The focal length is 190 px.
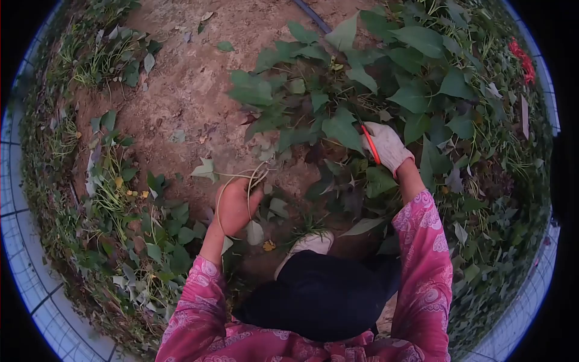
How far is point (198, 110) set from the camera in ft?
1.554

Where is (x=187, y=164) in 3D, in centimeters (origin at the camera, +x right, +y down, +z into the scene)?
(-27.2, -4.2, 47.9)

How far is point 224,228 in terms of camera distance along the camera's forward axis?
294 millimetres

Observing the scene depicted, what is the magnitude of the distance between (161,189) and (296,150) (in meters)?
0.386

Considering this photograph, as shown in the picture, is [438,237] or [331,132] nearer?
[438,237]

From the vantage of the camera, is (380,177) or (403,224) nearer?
(403,224)

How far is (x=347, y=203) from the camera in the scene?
36.1cm

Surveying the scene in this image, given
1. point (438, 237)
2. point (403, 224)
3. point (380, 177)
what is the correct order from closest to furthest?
point (438, 237), point (403, 224), point (380, 177)

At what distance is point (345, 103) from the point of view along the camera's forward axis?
15.46 inches

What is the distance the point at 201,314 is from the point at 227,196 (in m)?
0.210

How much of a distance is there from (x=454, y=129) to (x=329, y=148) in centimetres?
30.7

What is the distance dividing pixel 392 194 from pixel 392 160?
13.9 centimetres

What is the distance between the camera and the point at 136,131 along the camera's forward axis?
0.435m

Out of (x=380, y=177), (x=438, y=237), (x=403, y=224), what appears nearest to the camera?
(x=438, y=237)

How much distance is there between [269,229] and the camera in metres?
0.529

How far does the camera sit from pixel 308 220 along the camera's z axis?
52.7cm

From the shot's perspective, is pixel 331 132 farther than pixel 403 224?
Yes

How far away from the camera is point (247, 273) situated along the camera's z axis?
53.1cm

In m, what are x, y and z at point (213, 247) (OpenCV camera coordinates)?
(-0.121, 0.119, 0.293)

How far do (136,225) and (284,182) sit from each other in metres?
0.506

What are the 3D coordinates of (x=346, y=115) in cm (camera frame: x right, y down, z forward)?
(12.0, -12.2, 32.3)

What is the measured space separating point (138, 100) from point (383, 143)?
0.692 metres

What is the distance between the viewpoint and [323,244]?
0.512 m
